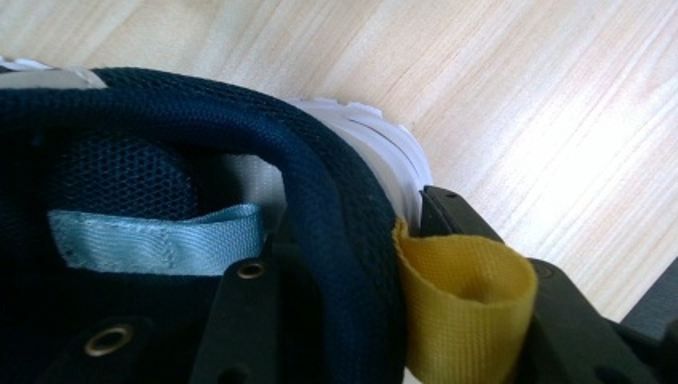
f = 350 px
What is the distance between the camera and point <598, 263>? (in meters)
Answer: 0.172 m.
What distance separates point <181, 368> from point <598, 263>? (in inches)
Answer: Roughly 7.6 in in a straight line.
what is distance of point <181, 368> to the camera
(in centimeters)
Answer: Around 6.3 cm.
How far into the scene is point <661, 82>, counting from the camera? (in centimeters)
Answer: The camera is 16.0 cm from point <661, 82>.
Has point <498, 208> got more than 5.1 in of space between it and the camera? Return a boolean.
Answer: true
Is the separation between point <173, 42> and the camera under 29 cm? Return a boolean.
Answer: true
